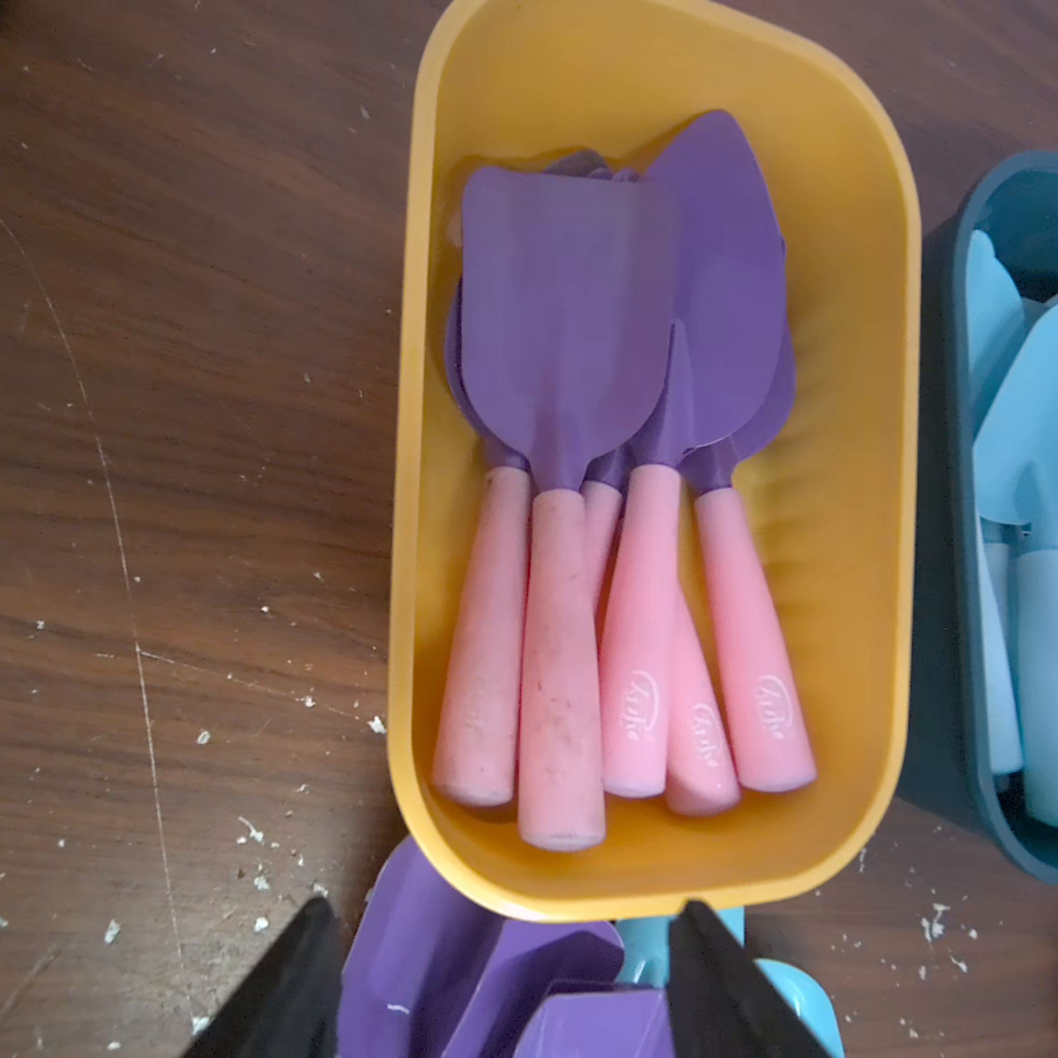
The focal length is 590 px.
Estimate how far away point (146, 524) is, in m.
0.194
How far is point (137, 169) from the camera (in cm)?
19.5
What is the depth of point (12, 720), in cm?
18.3
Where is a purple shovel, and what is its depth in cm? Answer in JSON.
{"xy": [571, 248], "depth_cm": 20.1}
